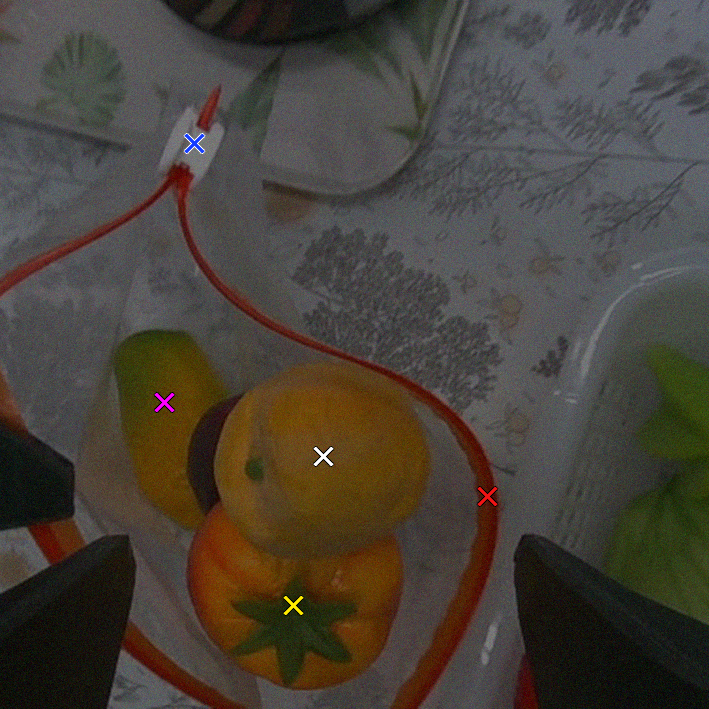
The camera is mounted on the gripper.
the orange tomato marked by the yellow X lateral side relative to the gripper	left
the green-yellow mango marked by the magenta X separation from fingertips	9 inches
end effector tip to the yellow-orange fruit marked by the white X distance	2 inches
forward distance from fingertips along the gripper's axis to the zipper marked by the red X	2 inches
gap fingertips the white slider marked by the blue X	4 inches
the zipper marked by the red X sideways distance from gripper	2 inches to the right
